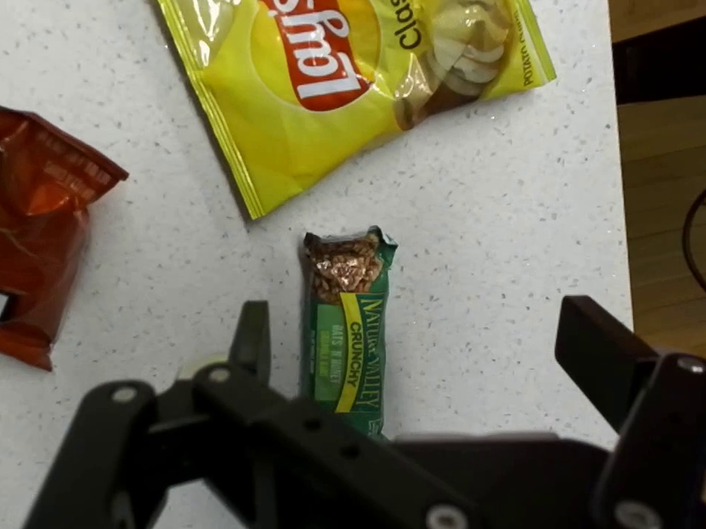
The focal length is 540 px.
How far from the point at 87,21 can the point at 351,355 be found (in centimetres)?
21.5

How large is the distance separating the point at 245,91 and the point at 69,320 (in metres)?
0.16

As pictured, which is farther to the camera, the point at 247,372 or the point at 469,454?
the point at 247,372

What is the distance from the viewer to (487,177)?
0.30m

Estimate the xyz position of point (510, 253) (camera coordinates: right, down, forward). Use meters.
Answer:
(0.088, -0.006, 0.313)

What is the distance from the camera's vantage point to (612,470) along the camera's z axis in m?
0.08

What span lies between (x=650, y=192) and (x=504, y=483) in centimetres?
119.9

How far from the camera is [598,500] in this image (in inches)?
3.03

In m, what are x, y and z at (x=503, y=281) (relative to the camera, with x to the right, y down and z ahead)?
(0.085, 0.010, 0.316)

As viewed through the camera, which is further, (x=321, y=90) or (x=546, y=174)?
(x=546, y=174)

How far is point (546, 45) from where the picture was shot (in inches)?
11.51

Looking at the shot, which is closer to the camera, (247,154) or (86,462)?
(86,462)

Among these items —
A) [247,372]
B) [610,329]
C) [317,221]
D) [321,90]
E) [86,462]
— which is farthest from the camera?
[317,221]

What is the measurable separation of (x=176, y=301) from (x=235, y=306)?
33 millimetres

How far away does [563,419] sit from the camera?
339 millimetres

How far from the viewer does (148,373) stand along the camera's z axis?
11.67 inches

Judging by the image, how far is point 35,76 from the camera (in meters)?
0.26

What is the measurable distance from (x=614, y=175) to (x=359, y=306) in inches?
6.36

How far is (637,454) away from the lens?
8.8 centimetres

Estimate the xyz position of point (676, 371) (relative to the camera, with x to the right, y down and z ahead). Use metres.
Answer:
(0.069, 0.023, 0.120)

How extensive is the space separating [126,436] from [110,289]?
0.21 m

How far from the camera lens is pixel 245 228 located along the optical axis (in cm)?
28.9

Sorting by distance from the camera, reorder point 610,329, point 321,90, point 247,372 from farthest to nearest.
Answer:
1. point 321,90
2. point 610,329
3. point 247,372
